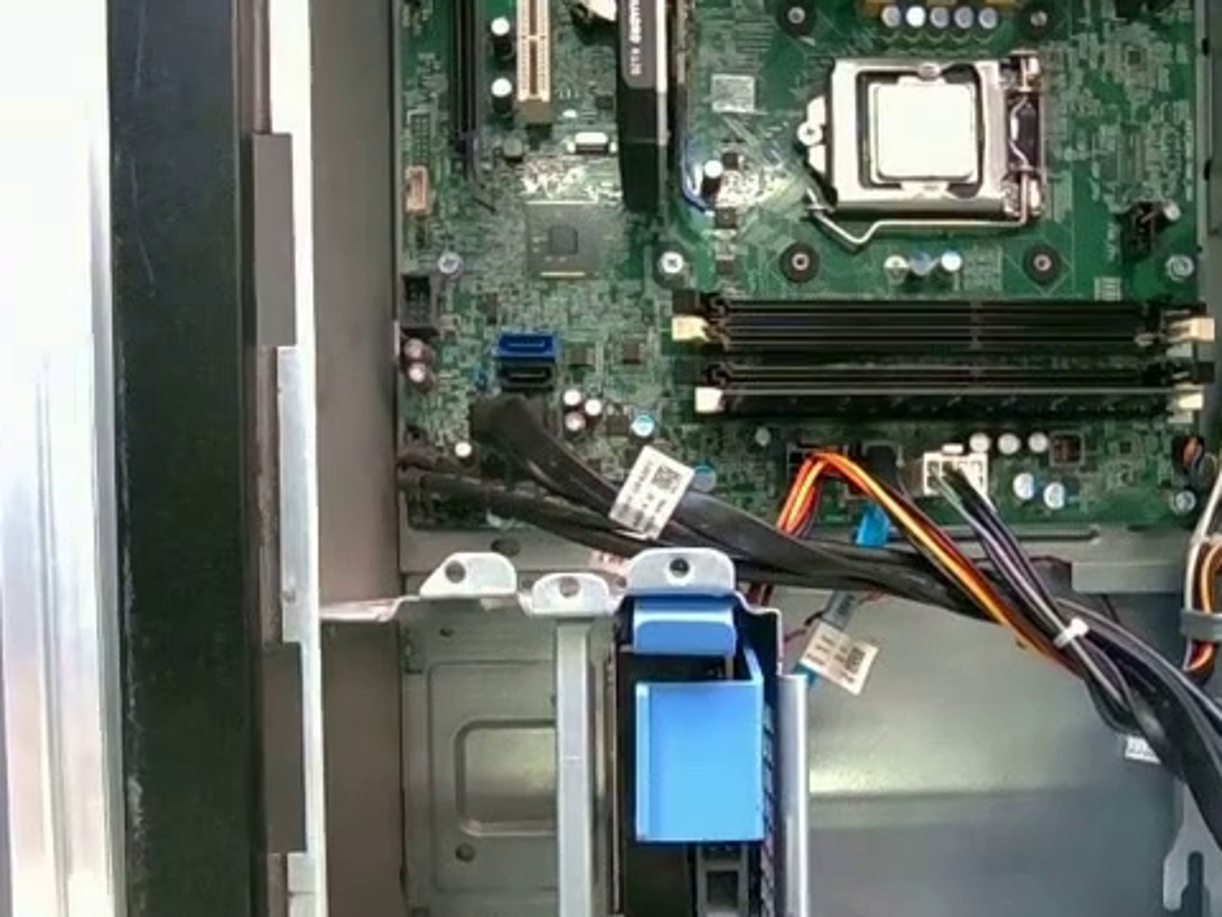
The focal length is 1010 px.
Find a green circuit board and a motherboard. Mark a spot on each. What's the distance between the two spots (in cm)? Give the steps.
Green circuit board: at (523, 238), depth: about 30.1 cm
Motherboard: at (744, 220), depth: about 30.4 cm
Difference across the image: about 6.7 cm
Depth difference = 30.4 - 30.1 = 0.3 cm
Straight-line distance = sqrt(difference across the image^2 + depth difference^2) = sqrt(6.7^2 + 0.3^2) = 6.7 cm
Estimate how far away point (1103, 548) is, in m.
0.320
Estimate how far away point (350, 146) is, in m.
0.252
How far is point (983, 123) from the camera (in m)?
0.304
